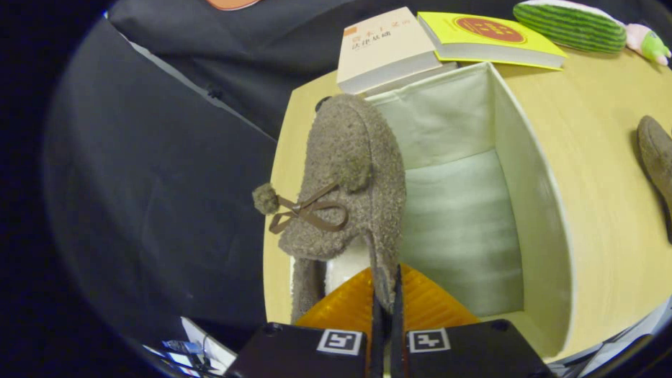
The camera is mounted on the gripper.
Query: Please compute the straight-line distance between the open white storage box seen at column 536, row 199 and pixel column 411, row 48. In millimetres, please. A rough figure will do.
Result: 302
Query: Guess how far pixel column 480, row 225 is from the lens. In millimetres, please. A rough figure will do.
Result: 246
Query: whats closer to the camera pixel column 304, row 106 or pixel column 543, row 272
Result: pixel column 543, row 272
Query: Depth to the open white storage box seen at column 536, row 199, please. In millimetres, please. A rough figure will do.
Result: 133
